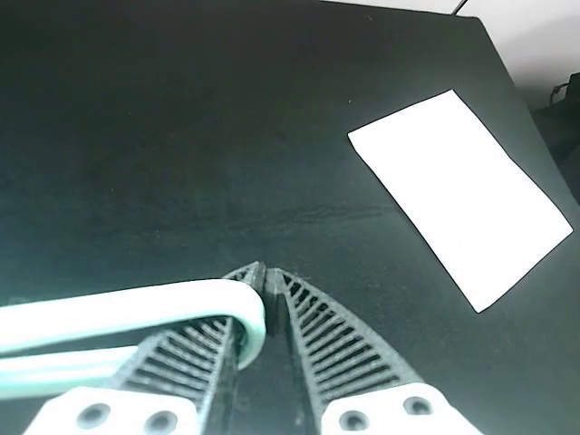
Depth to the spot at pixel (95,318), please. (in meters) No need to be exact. 0.10
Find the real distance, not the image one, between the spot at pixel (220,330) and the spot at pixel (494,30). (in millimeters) 817
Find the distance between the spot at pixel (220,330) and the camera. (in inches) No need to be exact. 4
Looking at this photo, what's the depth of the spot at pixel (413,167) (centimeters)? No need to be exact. 47
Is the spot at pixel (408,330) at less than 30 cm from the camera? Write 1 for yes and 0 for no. 0
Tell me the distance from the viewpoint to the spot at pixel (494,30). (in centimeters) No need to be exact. 74
